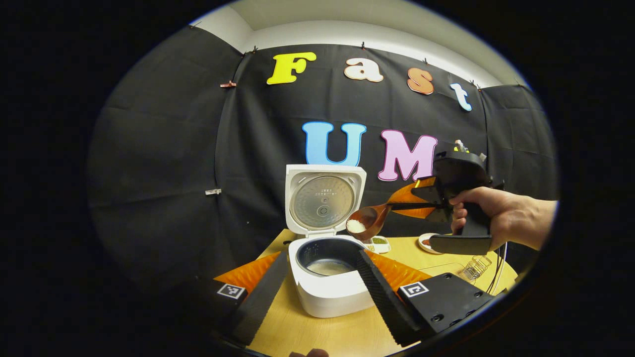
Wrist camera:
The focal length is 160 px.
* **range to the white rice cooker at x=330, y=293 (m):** 0.21
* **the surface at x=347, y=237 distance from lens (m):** 0.49
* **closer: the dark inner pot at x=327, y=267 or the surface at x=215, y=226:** dark inner pot at x=327, y=267
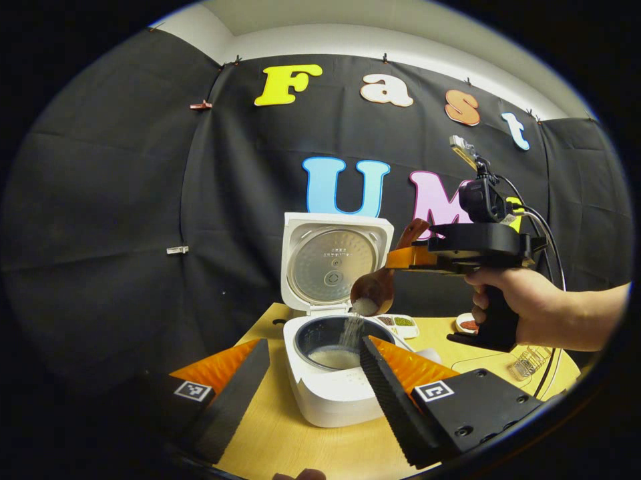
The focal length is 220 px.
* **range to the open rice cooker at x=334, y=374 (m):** 0.23
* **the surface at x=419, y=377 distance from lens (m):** 0.08
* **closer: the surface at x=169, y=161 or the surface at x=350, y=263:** surface at x=350, y=263
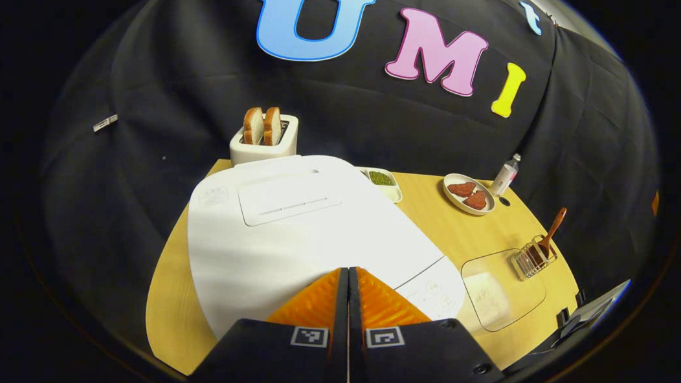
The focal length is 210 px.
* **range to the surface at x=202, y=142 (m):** 0.56
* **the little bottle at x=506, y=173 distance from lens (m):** 0.59
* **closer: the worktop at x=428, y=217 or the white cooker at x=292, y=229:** white cooker
